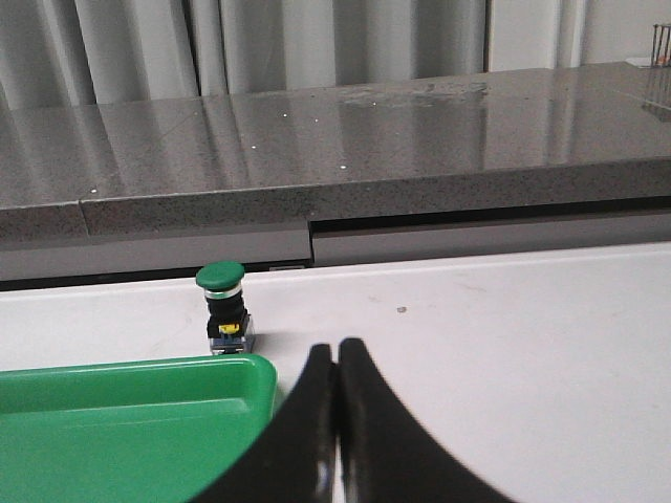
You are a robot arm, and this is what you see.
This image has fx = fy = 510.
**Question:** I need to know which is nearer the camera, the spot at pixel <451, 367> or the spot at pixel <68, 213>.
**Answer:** The spot at pixel <451, 367>.

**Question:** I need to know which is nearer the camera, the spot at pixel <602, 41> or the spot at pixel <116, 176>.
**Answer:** The spot at pixel <116, 176>.

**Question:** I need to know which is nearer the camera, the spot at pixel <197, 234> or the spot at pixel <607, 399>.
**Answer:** The spot at pixel <607, 399>.

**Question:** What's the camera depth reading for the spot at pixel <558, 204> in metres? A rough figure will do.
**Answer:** 0.54 metres.

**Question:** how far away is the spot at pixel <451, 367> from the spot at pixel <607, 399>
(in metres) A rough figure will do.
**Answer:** 0.11 metres.

